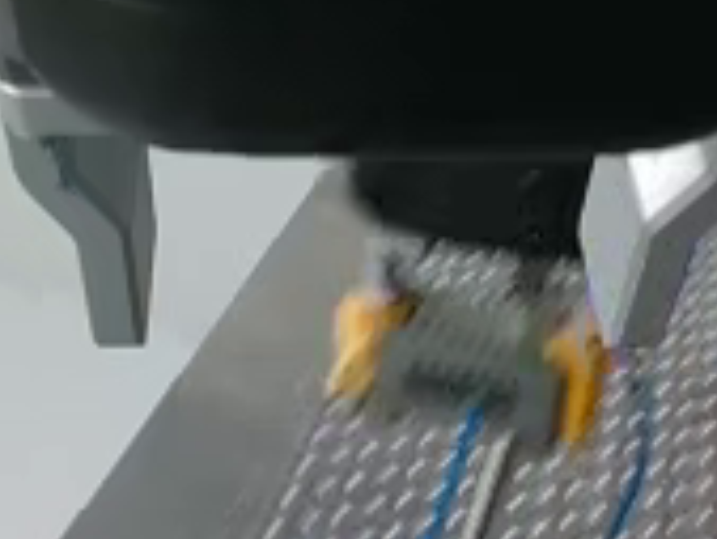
Q: I want the one farther from the camera, the spot at pixel 286,252 or the spot at pixel 583,388.
A: The spot at pixel 286,252.
Q: I want the one farther from the camera, the spot at pixel 400,502 or the held connector at pixel 456,367.
A: The spot at pixel 400,502.
Q: I want the one farther from the camera, the spot at pixel 515,19 or the spot at pixel 65,401.
A: The spot at pixel 65,401.
Q: I want the one farther from the camera, the spot at pixel 430,337 or the spot at pixel 65,303.
A: The spot at pixel 65,303.
